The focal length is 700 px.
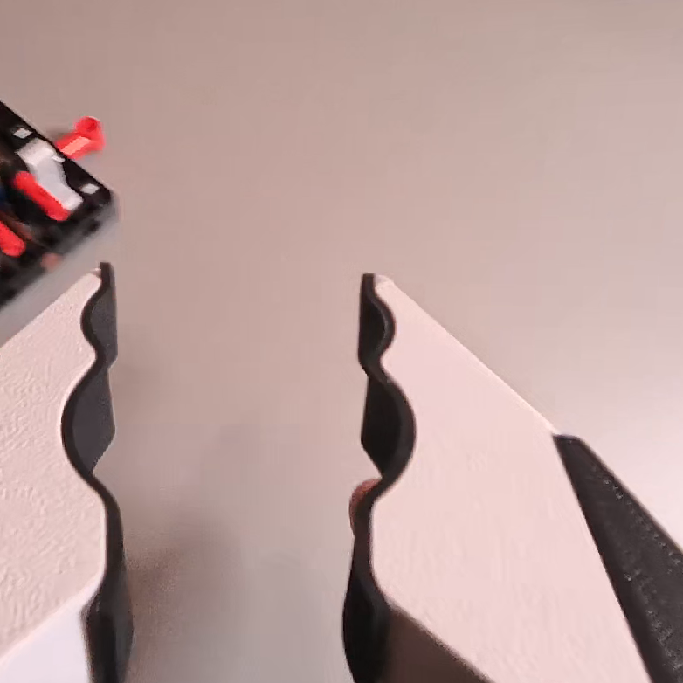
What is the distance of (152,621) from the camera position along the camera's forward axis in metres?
0.170

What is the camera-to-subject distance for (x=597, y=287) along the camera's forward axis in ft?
0.769

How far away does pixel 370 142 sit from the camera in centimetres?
24.4

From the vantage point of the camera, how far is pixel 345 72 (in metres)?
0.255

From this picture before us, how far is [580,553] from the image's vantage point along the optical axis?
80 millimetres

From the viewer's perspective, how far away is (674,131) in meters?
0.268

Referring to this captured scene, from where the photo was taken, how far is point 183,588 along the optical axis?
175 millimetres

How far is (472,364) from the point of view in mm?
109
